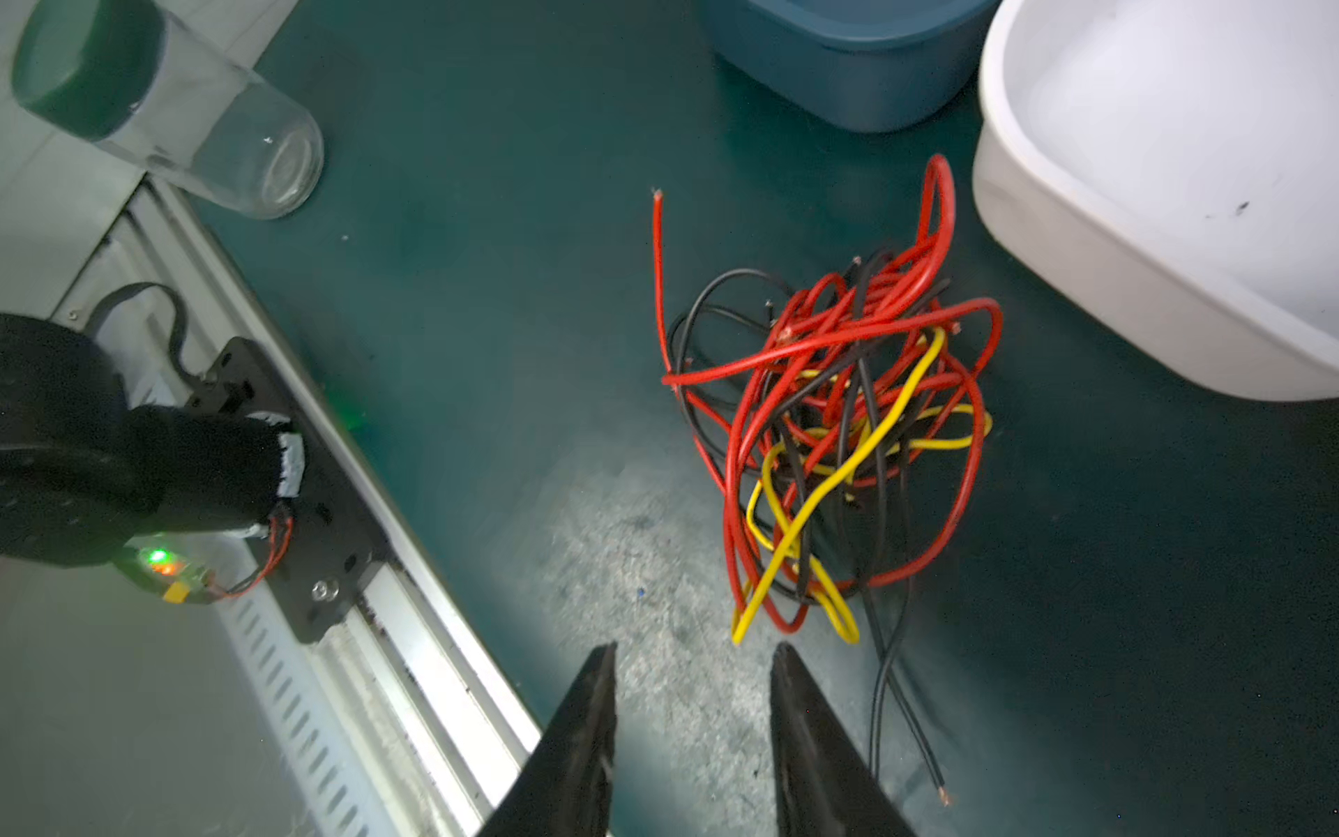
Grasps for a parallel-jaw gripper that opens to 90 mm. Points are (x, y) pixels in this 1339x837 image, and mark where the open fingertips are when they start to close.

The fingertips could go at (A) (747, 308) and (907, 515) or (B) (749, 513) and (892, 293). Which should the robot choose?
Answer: A

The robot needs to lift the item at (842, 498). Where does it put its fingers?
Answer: [[766, 306], [882, 521]]

